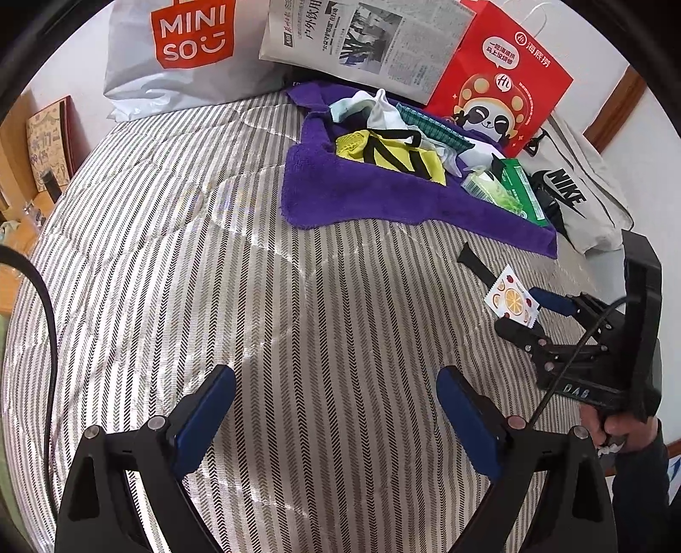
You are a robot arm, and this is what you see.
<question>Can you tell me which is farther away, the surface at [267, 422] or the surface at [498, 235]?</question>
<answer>surface at [498, 235]</answer>
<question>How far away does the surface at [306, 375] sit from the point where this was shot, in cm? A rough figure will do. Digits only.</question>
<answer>13</answer>
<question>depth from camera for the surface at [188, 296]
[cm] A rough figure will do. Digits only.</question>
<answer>13</answer>
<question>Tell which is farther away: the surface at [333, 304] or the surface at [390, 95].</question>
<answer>surface at [390, 95]</answer>
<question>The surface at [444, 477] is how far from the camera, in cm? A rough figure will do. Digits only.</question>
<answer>12</answer>
